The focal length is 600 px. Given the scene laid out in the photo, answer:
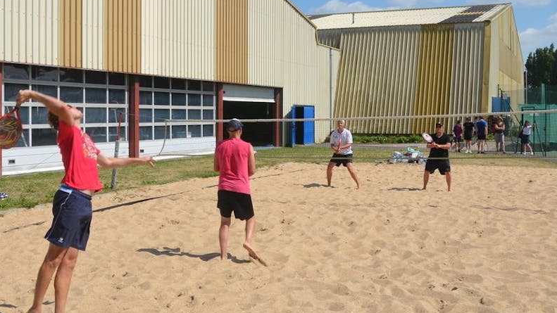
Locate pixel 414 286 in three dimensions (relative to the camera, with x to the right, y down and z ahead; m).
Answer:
(1.26, 1.21, 5.58)

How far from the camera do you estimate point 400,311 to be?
490cm

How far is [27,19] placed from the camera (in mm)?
14140

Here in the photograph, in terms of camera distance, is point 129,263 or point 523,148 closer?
point 129,263

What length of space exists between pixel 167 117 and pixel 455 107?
16.0 m

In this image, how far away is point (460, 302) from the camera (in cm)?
513

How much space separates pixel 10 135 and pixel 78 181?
4.45 feet

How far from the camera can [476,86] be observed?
29.4 meters

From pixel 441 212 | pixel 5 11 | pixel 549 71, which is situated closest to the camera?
pixel 441 212

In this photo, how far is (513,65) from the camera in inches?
1801

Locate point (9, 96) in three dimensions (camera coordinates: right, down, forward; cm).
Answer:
(-653, -145, 1428)

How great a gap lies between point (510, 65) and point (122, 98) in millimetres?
32882

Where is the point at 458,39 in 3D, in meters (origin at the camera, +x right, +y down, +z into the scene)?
(8.98, -5.87, 29.88)

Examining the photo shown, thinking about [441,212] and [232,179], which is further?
[441,212]

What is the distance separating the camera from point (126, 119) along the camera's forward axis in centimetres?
1829

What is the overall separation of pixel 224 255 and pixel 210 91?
1617 centimetres

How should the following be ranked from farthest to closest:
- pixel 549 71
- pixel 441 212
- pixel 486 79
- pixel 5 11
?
pixel 549 71
pixel 486 79
pixel 5 11
pixel 441 212

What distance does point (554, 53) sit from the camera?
7271 cm

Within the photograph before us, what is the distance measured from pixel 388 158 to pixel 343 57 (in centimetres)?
1381

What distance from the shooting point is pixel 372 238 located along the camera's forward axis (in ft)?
24.6

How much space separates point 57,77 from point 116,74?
232cm

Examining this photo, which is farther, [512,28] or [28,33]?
[512,28]

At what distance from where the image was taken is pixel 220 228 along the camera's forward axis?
6428 millimetres
